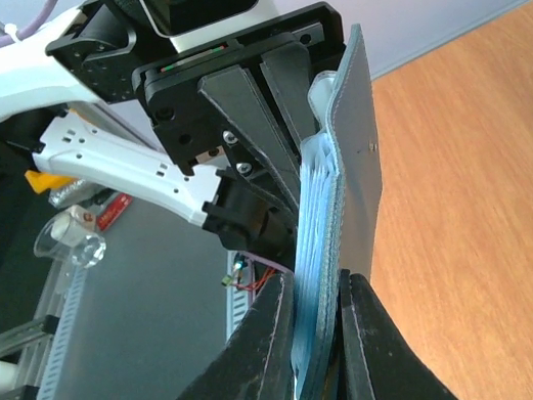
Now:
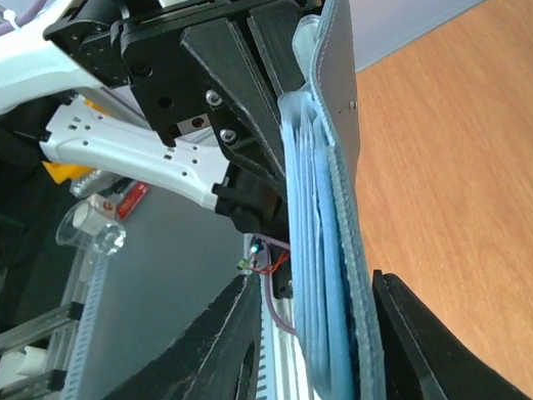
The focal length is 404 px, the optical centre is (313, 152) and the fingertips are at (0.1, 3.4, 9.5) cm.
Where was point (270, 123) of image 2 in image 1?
[286, 165]
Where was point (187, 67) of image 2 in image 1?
[205, 109]
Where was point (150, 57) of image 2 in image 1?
[173, 103]
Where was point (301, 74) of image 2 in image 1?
[315, 118]
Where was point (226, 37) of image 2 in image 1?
[241, 84]
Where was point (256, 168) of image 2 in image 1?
[272, 199]
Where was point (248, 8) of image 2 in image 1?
[260, 53]
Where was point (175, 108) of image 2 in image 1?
[193, 144]
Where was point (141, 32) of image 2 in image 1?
[163, 80]
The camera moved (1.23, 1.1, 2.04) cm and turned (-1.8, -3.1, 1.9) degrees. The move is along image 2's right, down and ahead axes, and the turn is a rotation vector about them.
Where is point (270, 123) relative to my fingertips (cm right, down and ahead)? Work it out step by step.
Same point in image 1: (286, 165)
Lens distortion: small
With the camera's turn undone = (286, 165) rotated by (1.8, 3.1, -1.9) degrees = (308, 153)
Shift in x = 308 - 270 = 38 px
Pixels from centre = 308 - 313 = -5 px
Depth = (focal length * move right - pixels from centre * move ahead) / shift = (404 * 1.23 - (-5) * 2.04) / 38 = (496.92 - (-10.2)) / 38 = 507.12 / 38 = 13.3 cm
Right of the camera = (x - centre x) * depth / focal length = (270 - 313) * 13.3 / 404 = -1.4 cm
Down from the camera = (y - centre y) * depth / focal length = (123 - 152) * 13.3 / 404 = -1.0 cm
Offset = (right, down, depth) - fingertips = (-1.4, -1.0, 13.3) - (0.1, 3.4, 9.5) = (-1.5, -4.4, 3.8) cm
Is that point where the fingertips would close? no
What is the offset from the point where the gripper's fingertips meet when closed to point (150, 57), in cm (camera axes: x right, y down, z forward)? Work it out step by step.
Same point in image 1: (173, 103)
Lens distortion: small
With the camera's turn undone = (173, 103) rotated by (1.8, 3.1, -1.9) degrees = (195, 95)
Shift in x = 195 - 150 = 45 px
Pixels from centre = 195 - 313 = -118 px
Depth = (focal length * move right - pixels from centre * move ahead) / shift = (404 * 1.23 - (-118) * 2.04) / 45 = (496.92 - (-240.72)) / 45 = 737.64 / 45 = 16.4 cm
Right of the camera = (x - centre x) * depth / focal length = (150 - 313) * 16.4 / 404 = -6.6 cm
Down from the camera = (y - centre y) * depth / focal length = (57 - 152) * 16.4 / 404 = -3.9 cm
Offset = (right, down, depth) - fingertips = (-6.6, -3.9, 16.4) - (0.1, 3.4, 9.5) = (-6.7, -7.3, 6.9) cm
Is that point where the fingertips would close? no
